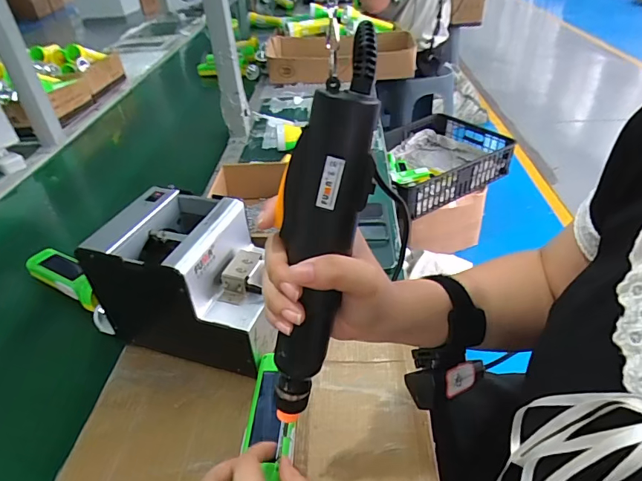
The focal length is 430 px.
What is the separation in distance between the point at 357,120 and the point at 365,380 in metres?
0.303

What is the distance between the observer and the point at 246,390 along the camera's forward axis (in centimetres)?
44.7

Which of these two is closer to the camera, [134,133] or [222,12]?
[222,12]

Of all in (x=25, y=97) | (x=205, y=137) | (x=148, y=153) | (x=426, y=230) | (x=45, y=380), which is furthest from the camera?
(x=426, y=230)

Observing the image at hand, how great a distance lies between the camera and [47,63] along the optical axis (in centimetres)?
114.2

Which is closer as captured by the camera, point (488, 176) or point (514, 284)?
point (514, 284)

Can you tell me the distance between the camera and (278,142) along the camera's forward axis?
34.22 inches

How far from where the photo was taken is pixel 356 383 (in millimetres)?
446

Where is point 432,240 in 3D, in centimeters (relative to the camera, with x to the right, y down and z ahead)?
(41.4, -0.1, 158.3)

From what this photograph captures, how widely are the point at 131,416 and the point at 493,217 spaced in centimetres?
159.8

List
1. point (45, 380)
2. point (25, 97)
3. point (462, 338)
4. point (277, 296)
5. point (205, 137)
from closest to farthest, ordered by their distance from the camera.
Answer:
1. point (277, 296)
2. point (462, 338)
3. point (45, 380)
4. point (25, 97)
5. point (205, 137)

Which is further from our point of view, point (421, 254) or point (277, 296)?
point (421, 254)

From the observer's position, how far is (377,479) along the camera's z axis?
37.1cm

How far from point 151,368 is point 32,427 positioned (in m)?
0.294

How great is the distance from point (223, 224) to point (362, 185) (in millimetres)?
226

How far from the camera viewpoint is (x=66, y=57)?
1.146 m

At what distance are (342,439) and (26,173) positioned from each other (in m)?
0.810

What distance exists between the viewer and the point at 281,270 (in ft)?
0.857

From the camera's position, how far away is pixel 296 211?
0.266 metres

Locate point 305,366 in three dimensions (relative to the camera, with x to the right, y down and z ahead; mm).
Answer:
(-11, 88, 298)

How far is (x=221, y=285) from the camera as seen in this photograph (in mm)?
447

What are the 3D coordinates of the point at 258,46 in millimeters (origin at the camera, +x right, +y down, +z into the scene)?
(-206, -636, 1399)

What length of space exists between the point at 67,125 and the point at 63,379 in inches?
28.28
